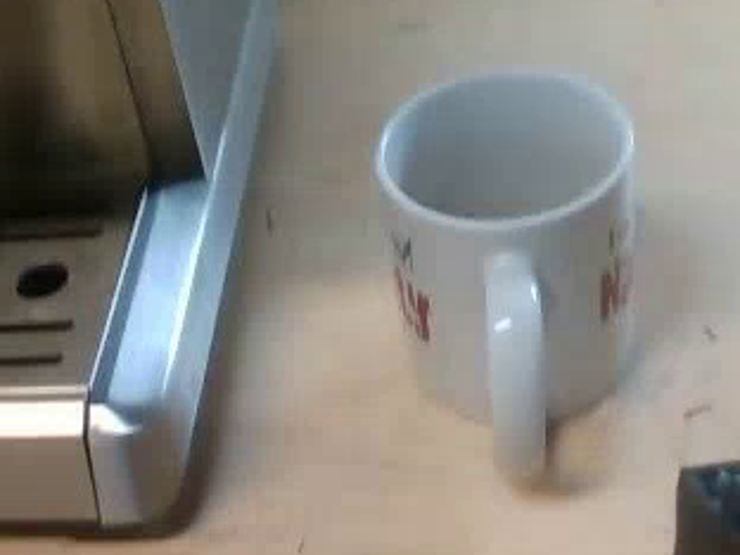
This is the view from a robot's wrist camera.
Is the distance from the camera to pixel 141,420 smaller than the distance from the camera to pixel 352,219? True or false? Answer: True.
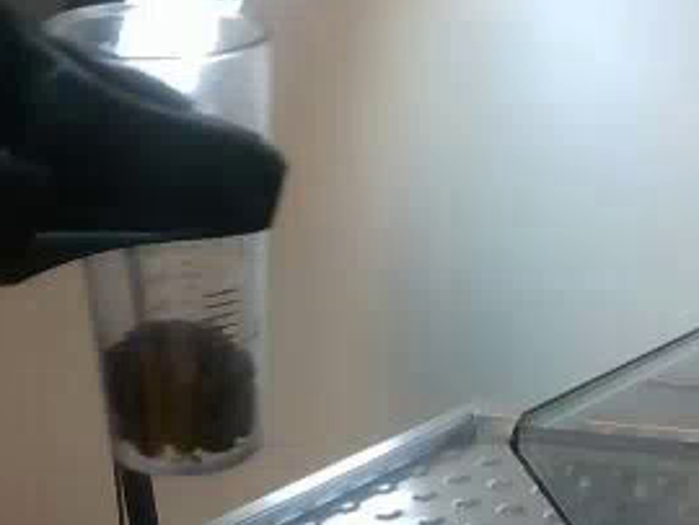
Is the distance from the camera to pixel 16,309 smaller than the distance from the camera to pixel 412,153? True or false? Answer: False.
